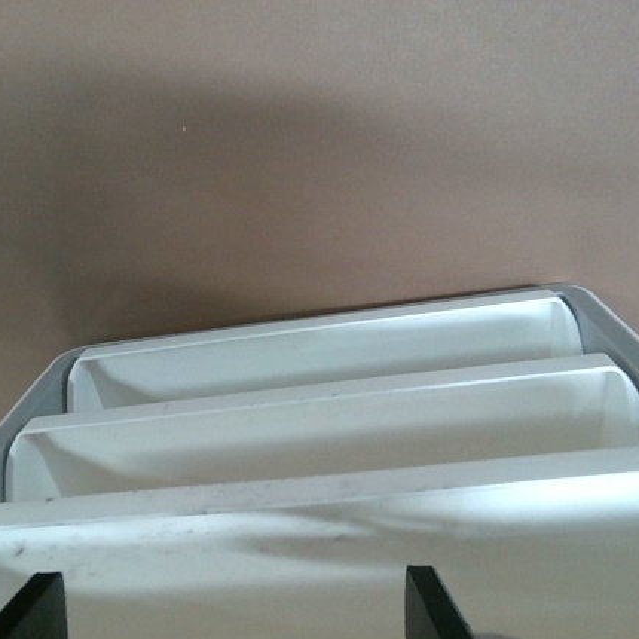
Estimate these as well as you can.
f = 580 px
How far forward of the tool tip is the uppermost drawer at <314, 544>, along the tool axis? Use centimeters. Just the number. 1.3
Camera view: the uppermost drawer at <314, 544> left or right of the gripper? right
